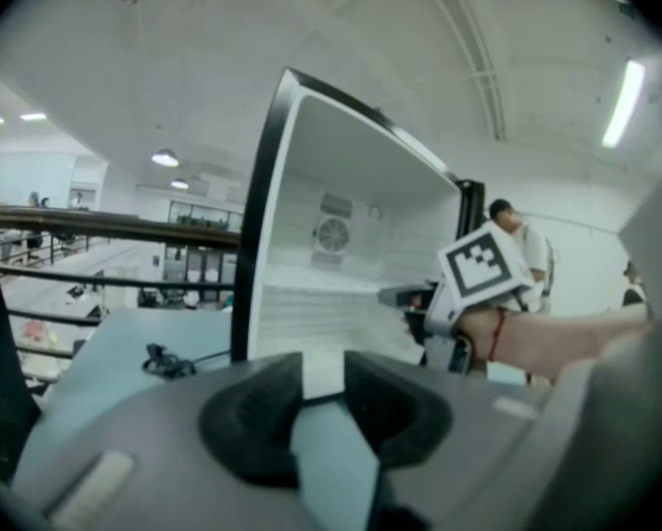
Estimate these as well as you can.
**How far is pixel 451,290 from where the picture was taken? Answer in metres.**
0.154

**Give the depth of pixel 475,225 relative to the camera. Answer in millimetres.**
320

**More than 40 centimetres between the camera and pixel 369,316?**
yes

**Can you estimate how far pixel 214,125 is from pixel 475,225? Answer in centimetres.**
353.0

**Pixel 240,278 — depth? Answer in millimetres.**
170

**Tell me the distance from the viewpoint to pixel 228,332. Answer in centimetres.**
43.2

